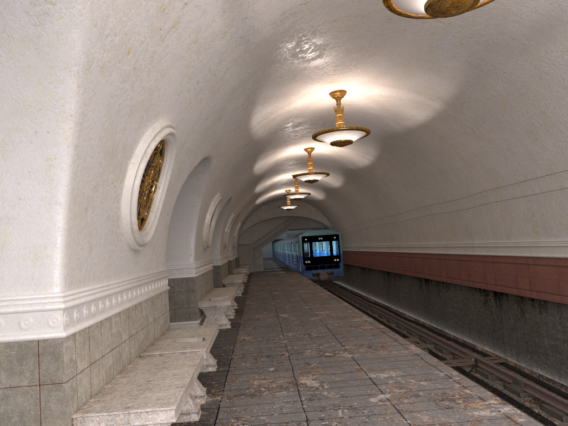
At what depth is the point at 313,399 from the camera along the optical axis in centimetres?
449

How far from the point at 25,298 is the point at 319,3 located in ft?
12.9

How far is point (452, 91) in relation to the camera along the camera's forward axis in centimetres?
748

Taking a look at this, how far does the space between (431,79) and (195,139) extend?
3.75 metres

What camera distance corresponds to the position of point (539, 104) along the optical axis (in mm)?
6369

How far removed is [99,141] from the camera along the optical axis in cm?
323

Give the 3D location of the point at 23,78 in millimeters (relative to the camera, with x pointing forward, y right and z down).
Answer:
(2612, -1383, -714)

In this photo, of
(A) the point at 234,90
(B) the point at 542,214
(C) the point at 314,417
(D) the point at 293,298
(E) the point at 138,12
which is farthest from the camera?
(D) the point at 293,298

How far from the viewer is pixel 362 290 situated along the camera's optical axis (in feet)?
72.2

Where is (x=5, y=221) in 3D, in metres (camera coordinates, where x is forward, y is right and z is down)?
(2.87, -1.63, 0.05)

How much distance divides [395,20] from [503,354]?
6738mm

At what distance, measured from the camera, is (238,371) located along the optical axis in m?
5.72

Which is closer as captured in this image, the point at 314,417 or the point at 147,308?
the point at 314,417

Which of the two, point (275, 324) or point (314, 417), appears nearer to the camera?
point (314, 417)

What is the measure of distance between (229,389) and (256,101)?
13.5 ft

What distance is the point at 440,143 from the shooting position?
945cm

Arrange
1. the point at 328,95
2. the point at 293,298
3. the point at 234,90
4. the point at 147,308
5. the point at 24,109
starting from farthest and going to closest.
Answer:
the point at 293,298, the point at 328,95, the point at 234,90, the point at 147,308, the point at 24,109

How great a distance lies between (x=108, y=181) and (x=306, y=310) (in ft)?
24.7

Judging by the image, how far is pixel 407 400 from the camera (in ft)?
14.1

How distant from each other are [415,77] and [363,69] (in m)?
0.81

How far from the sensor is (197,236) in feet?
29.9

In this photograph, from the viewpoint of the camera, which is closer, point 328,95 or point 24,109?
point 24,109

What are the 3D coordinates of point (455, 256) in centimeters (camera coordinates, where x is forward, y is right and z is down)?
(1112, 387, 98)
